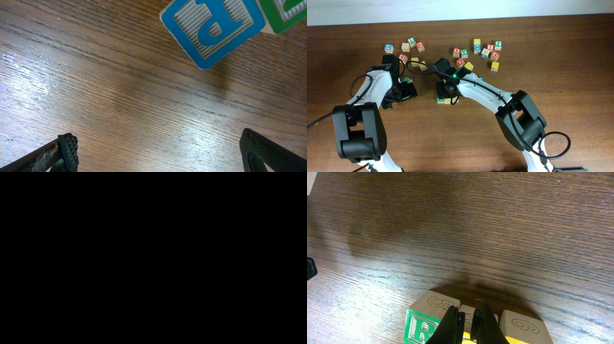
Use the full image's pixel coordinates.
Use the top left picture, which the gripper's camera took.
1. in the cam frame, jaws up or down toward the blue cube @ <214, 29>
The gripper should go up.
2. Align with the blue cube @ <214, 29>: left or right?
From what I can see, right.
